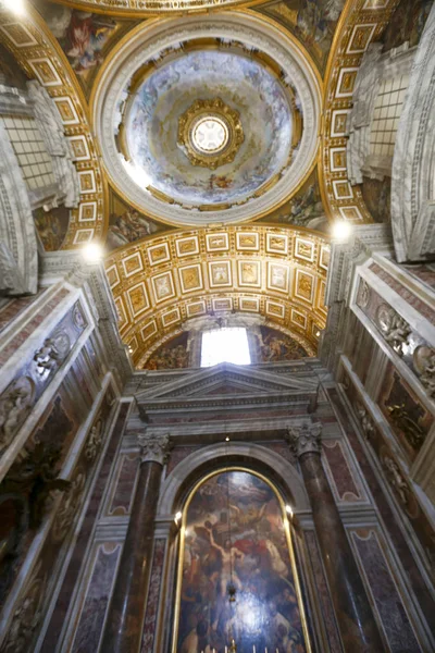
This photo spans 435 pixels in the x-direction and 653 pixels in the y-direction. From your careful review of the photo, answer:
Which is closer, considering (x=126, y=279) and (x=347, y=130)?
(x=347, y=130)

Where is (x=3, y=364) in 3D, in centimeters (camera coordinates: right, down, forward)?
(-390, 69, 616)

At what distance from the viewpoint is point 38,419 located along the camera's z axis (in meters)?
6.91

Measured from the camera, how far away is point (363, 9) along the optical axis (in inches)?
332

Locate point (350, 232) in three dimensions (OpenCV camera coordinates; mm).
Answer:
(3705, -2616, 9375)

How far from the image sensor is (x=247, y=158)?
12.9 metres

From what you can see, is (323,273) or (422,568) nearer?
(422,568)

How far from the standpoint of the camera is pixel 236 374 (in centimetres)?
1109

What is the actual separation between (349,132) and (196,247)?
6247 millimetres

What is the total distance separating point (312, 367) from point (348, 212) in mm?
5121

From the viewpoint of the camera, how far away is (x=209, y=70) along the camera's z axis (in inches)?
453

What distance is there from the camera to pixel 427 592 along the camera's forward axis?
20.7 ft

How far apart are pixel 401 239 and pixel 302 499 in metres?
6.67

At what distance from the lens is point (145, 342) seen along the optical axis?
1399cm

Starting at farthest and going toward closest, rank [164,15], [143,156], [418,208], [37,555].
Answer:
[143,156]
[164,15]
[418,208]
[37,555]

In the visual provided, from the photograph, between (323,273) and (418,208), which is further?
(323,273)

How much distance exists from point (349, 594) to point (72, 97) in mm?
13683

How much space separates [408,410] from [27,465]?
7.82m

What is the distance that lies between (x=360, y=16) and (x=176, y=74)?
5797 millimetres

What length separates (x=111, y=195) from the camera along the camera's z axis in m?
11.2

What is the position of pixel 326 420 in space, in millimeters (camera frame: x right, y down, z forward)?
(3224, 2775, 9945)

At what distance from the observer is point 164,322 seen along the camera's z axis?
14461mm

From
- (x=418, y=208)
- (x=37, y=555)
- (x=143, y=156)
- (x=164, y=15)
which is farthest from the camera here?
(x=143, y=156)
